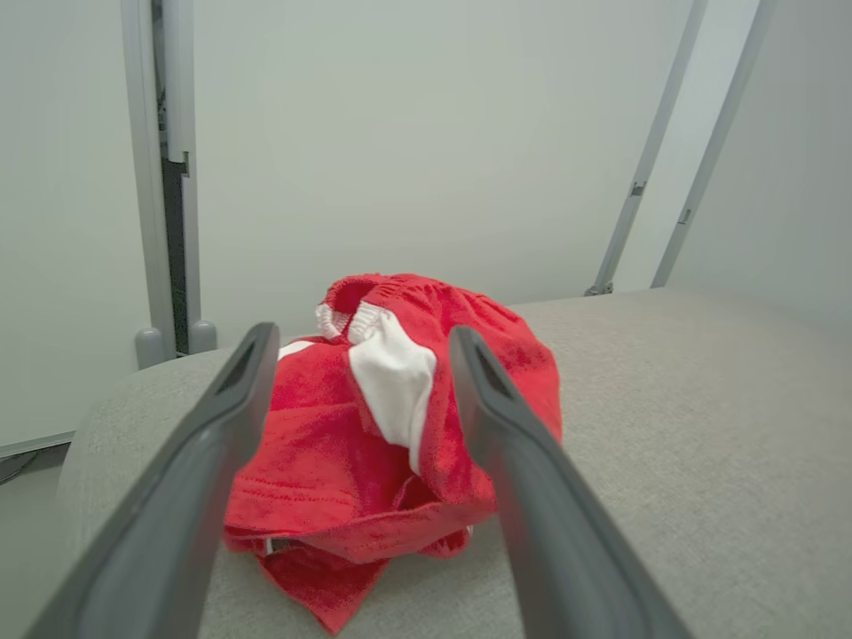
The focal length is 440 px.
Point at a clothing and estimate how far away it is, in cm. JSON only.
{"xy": [360, 486], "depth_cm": 18.3}
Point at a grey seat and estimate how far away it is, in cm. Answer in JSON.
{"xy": [751, 429], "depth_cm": 36.0}
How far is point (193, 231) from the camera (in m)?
0.623
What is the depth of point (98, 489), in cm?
28.0
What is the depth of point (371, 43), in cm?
62.1
